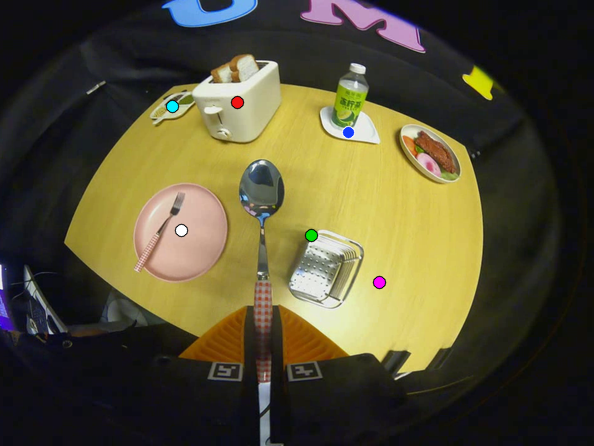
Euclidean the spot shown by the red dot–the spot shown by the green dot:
30.7 cm
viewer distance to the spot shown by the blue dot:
43.8 cm
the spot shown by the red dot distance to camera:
29.1 cm
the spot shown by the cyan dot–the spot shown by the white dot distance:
51.5 cm
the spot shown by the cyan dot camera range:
46.8 cm
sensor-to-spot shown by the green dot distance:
36.0 cm
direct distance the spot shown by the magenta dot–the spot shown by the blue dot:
38.5 cm
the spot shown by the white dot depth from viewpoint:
34.4 cm
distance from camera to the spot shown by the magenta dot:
33.4 cm
